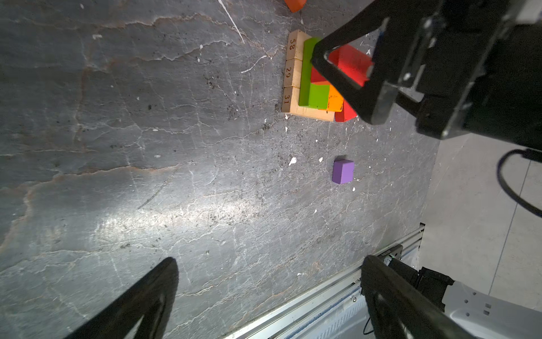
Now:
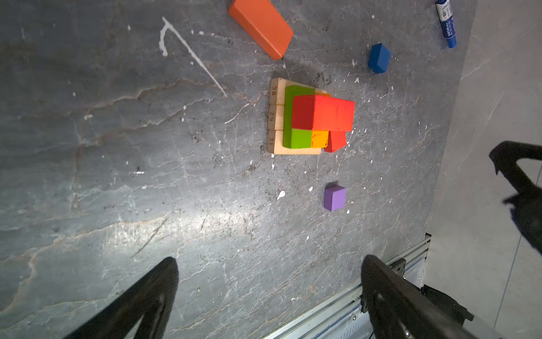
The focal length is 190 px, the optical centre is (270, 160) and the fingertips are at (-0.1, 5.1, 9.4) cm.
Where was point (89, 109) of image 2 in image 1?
[98, 27]
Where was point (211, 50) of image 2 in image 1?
out of view
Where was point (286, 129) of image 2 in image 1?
[303, 86]
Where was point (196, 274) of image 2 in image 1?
[205, 235]
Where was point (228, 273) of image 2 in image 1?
[238, 238]
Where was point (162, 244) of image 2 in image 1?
[171, 198]
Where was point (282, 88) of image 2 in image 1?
[301, 41]
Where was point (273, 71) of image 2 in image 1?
[291, 24]
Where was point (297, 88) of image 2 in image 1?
[318, 41]
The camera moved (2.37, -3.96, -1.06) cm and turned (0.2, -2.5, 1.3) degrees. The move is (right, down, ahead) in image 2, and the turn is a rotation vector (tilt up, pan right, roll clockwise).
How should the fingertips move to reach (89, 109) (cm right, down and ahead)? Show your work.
In image 1: (98, 27)
Lens distortion: small
Without the rotation = (98, 27) rotated by (-0.2, 2.5, -1.3) degrees = (110, 37)
Disparity in y = 37 − 109 = -72 px
Pixels from centre = 37 − 160 = -123 px
Depth = (focal length × move down − pixels from centre × move ahead) ÷ disparity = (190 × (-3.96) − (-123) × (-1.06)) ÷ (-72) = (-752.4 − 130.38) ÷ (-72) = -882.78 ÷ (-72) = 12.3 cm
Right of the camera ≈ -11.8 cm
Down from the camera ≈ -3.0 cm
From the fingertips = (right, down, depth) − fingertips = (-11.8, -3.0, 12.3) − (-0.1, 5.1, 9.4) = (-11.7, -8.1, 2.9) cm
Would closing now pinch that exact spot? no
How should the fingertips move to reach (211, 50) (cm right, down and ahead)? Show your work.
In image 1: out of view, so can't triangulate
Depth by eye ≈ 16.8 cm
Right of the camera ≈ -5.2 cm
Down from the camera ≈ -9.1 cm
From the fingertips = (right, down, depth) − fingertips = (-5.2, -9.1, 16.8) − (-0.1, 5.1, 9.4) = (-5.1, -14.2, 7.4) cm
Would closing now pinch that exact spot? no
